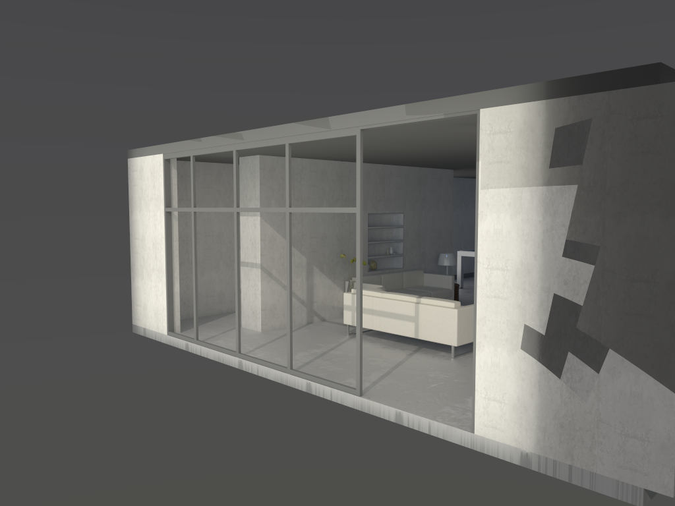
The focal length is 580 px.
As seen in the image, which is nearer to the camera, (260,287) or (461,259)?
(260,287)

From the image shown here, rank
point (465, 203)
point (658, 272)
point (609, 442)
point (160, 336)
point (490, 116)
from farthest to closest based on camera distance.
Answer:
point (465, 203)
point (160, 336)
point (490, 116)
point (609, 442)
point (658, 272)

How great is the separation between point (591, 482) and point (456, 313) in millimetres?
2991

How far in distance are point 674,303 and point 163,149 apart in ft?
21.2

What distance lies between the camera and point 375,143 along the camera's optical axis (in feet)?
22.1

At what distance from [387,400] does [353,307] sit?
271 cm

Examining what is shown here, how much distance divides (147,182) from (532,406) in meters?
6.19

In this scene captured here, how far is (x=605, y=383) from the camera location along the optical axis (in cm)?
382

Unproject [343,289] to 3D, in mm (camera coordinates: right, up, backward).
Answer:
(90, -590, -9426)

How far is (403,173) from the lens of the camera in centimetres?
1031

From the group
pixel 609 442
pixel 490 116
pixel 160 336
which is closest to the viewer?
pixel 609 442

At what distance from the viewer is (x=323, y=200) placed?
29.6 feet

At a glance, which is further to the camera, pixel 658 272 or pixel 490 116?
pixel 490 116

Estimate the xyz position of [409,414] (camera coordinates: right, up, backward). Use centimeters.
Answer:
(62, -139, -504)

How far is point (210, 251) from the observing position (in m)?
9.57

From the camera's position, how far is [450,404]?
5.24 metres

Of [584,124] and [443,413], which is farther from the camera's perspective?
[443,413]

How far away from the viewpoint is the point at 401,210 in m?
10.3

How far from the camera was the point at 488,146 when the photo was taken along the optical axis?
4.34 metres

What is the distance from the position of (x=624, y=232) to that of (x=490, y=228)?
96cm

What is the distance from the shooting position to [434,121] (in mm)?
4996

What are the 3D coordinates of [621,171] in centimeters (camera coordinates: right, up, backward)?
(178, 51, -367)

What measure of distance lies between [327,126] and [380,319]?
2.99 metres
